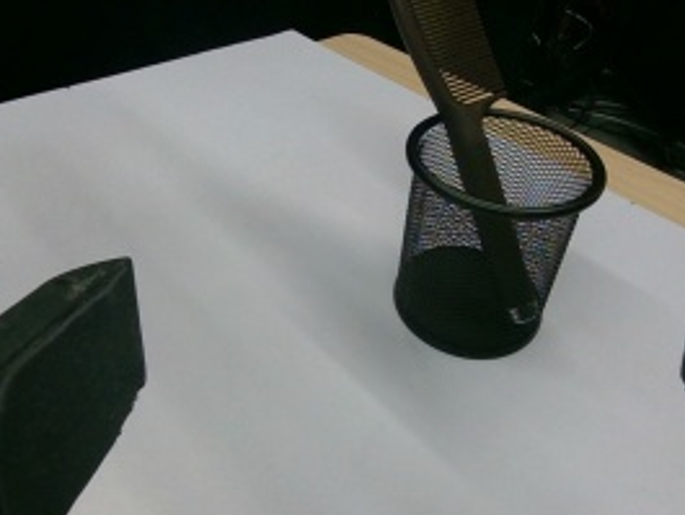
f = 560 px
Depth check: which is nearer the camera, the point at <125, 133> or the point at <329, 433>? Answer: the point at <329, 433>
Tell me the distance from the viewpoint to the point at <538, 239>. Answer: 24 cm
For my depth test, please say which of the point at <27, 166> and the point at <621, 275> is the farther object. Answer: the point at <27, 166>
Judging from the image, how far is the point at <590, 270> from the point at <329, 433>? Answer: 19 cm
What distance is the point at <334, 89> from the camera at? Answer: 51 cm
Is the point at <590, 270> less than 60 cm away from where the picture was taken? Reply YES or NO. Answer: YES
